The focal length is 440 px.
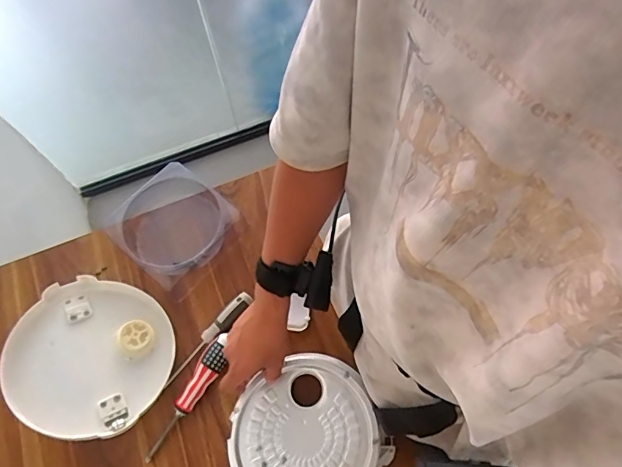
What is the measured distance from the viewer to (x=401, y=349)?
367 millimetres

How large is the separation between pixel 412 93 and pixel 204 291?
1.630ft

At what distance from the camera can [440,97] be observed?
25.1 centimetres

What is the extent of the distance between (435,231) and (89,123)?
1456 millimetres

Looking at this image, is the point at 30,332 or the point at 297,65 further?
the point at 30,332

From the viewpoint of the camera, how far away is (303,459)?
1.798 ft

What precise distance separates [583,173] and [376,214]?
0.20m

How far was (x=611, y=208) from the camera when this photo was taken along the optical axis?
0.667 feet

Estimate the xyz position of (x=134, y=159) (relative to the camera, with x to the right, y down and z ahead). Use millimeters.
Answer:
(-631, -263, 1571)

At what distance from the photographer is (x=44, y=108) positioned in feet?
4.36

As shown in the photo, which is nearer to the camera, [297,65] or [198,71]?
[297,65]

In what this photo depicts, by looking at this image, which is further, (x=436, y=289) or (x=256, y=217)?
(x=256, y=217)

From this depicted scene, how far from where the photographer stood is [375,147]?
374 millimetres

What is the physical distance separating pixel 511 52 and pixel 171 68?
1459 mm

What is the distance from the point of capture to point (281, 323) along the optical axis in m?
0.51

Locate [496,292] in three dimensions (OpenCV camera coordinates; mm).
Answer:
(117, 37, 279)

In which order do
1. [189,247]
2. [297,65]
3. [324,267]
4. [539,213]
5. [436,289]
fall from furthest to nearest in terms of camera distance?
[189,247] > [324,267] > [297,65] > [436,289] > [539,213]

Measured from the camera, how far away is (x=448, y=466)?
41.8 cm

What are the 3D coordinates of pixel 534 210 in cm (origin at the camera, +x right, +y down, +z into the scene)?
(12.0, -1.2, 23.8)

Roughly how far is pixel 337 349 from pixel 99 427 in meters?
0.32

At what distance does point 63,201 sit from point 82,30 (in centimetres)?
73.1

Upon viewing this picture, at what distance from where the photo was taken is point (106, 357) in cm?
61.2

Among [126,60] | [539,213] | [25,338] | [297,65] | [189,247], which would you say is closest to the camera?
[539,213]
